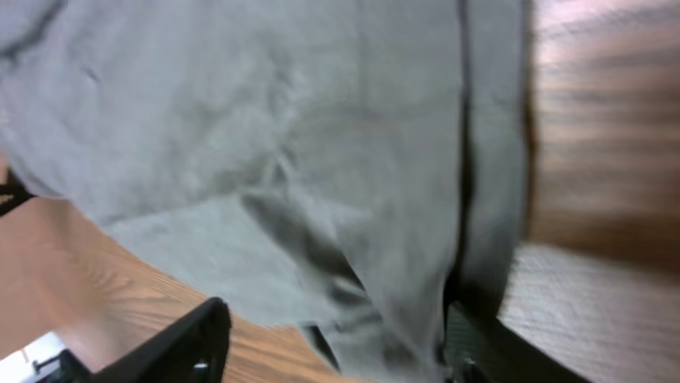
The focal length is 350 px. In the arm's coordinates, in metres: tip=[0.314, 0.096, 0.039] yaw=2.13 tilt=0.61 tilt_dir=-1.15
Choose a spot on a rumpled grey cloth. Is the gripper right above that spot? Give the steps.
Rumpled grey cloth: at (267, 139)
Going straight down, the gripper lands at: (411, 244)
Offset right in the picture ≈ -0.078 m
Offset up in the picture ≈ 0.030 m
Picture right, in the arm's axes = (cos(yaw), sin(yaw)) = (cos(2.13), sin(2.13)) = (-0.531, 0.848)
Picture up, in the arm's axes = (-sin(yaw), cos(yaw)) = (-0.848, -0.531)
Move = offset right · picture right + offset up · picture up = -0.078 · (-0.531, 0.848) + 0.030 · (-0.848, -0.531) = (0.016, -0.082) m
Goal = tip + move = (0.314, 0.096) + (0.016, -0.082) = (0.330, 0.014) m
Distance to move = √(0.016² + (-0.082)²) = 0.084 m
Lined up (within 0.02 m)? 0.084 ≥ 0.02, so no
